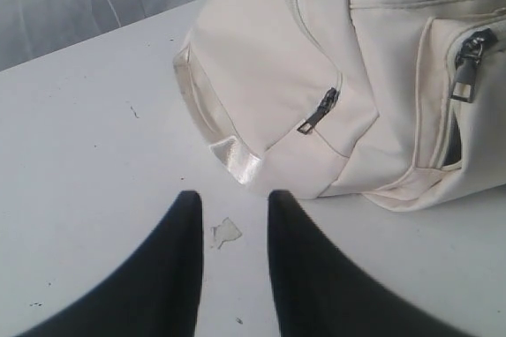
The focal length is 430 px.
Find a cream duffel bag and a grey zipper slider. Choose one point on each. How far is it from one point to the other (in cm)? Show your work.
Cream duffel bag: pixel (343, 63), depth: about 26.5 cm
Grey zipper slider: pixel (474, 46), depth: about 20.7 cm
Gap across the image: about 4.6 cm
Depth gap = 26.5 - 20.7 = 5.8 cm
Straight-line distance = sqrt(gap across the image^2 + depth gap^2) = sqrt(4.6^2 + 5.8^2) = 7.4 cm
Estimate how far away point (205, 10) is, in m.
0.441
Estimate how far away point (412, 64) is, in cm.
23.2
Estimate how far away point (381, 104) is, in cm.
25.3
